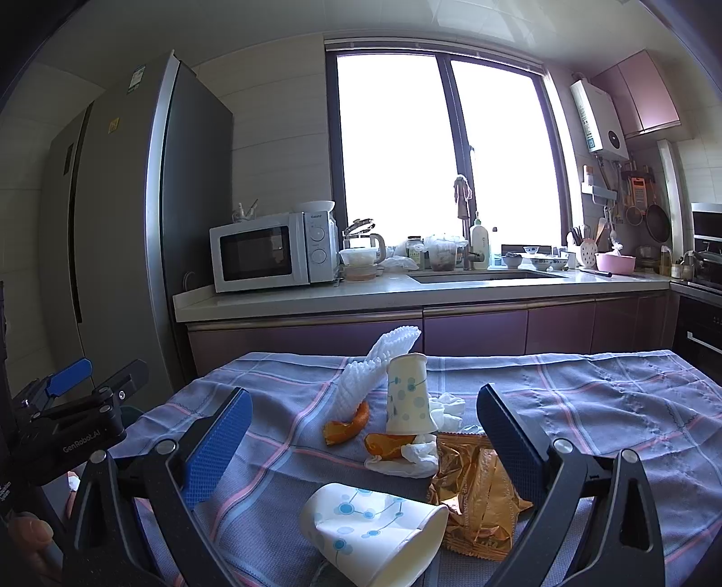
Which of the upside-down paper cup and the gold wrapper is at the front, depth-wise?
the gold wrapper
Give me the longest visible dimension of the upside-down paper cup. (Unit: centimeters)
about 7.9 cm
